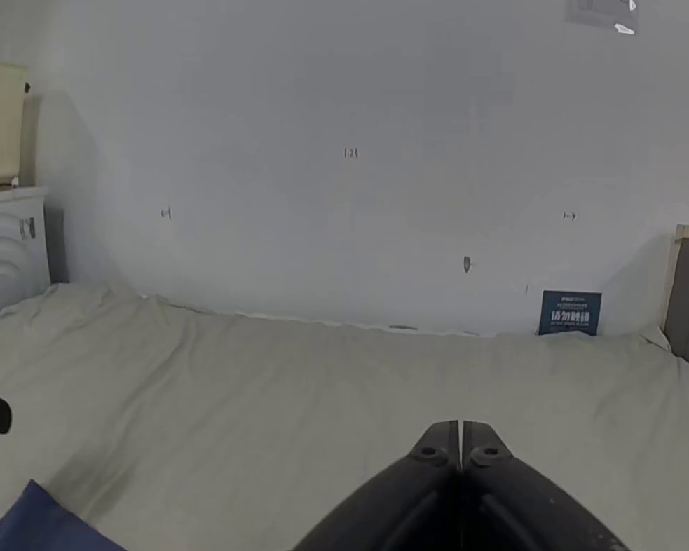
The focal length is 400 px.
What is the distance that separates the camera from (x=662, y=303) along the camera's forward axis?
852 millimetres

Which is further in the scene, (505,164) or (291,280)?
(291,280)

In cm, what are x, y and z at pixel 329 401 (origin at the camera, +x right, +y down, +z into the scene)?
(-3.5, 22.4, 70.4)

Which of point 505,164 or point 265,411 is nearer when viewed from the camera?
point 265,411

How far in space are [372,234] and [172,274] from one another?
72.1 centimetres

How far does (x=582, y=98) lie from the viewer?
2.812 feet

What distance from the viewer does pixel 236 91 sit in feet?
3.69

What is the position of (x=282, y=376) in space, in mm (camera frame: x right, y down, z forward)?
(-130, 200, 792)

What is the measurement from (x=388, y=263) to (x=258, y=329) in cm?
39.6

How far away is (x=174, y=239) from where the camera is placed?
1.30 meters

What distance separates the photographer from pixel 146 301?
1187mm

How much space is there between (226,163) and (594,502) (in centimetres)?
121.9

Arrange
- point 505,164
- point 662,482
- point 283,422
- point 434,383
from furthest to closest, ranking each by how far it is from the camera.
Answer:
point 505,164
point 434,383
point 283,422
point 662,482

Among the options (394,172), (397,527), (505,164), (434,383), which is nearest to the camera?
(397,527)

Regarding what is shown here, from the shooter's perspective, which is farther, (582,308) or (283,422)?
(582,308)

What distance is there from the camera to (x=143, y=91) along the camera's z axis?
1221 mm

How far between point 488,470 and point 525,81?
108.0cm

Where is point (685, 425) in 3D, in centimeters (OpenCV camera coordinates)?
(55.0, 27.6, 46.5)

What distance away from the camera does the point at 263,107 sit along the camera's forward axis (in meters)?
1.11

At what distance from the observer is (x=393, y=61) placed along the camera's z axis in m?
0.98

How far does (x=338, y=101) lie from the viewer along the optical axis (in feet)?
3.43

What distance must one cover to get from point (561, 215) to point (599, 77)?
414 millimetres

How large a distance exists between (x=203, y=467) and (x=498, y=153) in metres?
0.96
